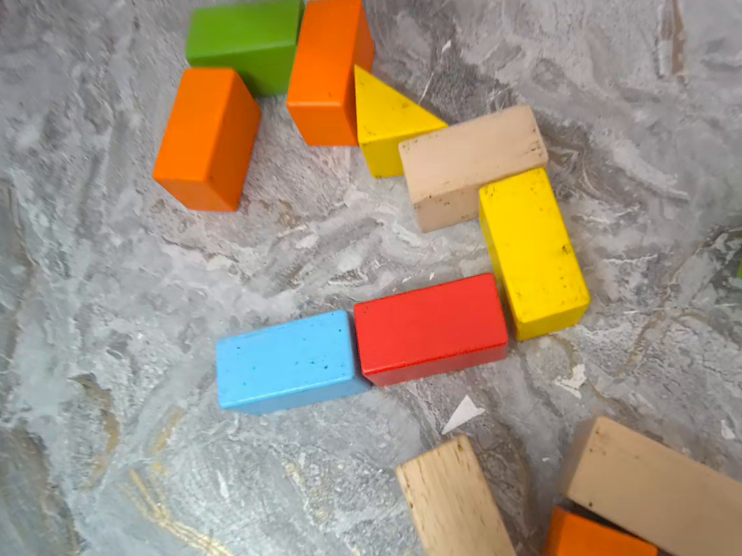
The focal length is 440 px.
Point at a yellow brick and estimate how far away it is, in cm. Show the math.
Pixel: (521, 219)
Edges: (494, 267), (569, 241)
Span in pixels = √((569 − 494)² + (267 − 241)²) = 79 px
Real span ≈ 3.1 cm
Distance = focal length × real span ÷ span in pixels = 440 × 3.1 ÷ 79 = 17.3 cm
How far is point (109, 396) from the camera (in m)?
0.218
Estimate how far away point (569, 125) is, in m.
0.219
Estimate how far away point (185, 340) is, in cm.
22.0
